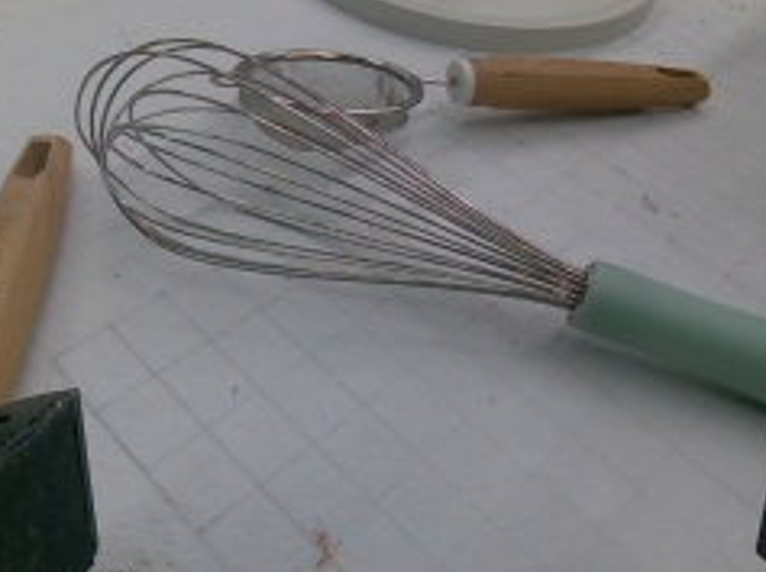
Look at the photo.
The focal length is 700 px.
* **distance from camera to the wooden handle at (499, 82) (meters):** 0.27
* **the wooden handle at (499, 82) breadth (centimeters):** 2
